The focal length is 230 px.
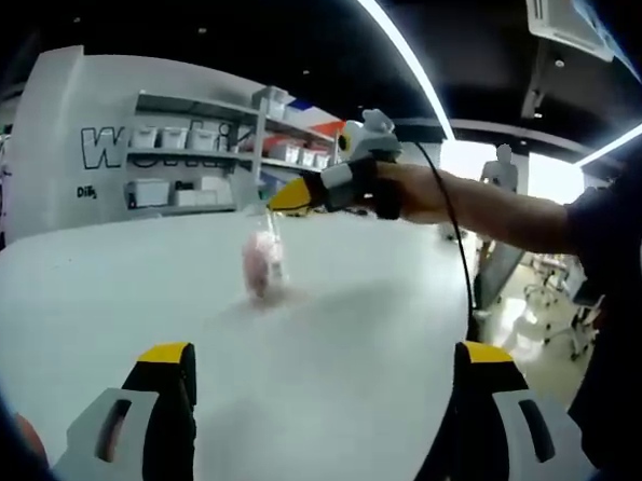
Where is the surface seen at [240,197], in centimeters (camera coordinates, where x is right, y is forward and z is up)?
(-66.2, 177.4, 35.1)

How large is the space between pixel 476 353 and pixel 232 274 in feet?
1.183

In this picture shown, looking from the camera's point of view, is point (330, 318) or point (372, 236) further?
point (372, 236)

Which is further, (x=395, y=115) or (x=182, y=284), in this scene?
(x=395, y=115)

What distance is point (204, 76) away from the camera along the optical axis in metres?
2.092

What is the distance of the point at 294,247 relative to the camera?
0.576m

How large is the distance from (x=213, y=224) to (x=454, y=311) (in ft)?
2.756

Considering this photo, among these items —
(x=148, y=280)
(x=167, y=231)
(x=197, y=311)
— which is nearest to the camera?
(x=197, y=311)

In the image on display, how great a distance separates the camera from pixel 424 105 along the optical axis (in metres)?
3.579

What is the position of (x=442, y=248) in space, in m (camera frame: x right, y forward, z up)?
(0.438, 0.741, -0.026)

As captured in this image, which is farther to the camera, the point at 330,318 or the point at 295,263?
the point at 295,263

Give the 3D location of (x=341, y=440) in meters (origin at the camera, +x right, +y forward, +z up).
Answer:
(0.012, 0.101, -0.123)

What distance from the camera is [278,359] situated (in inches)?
7.02

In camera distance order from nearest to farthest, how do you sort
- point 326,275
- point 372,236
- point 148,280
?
point 148,280
point 326,275
point 372,236

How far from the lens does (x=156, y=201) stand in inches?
73.80

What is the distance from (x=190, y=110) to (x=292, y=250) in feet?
8.027

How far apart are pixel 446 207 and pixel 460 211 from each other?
0.068 feet

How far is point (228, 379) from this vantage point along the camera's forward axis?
0.474 ft

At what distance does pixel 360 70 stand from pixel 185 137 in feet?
8.911

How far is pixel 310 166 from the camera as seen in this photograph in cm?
323.5

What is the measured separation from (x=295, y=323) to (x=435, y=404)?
6.64 inches

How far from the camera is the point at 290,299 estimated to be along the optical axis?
11.75 inches

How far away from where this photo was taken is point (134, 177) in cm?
175.4
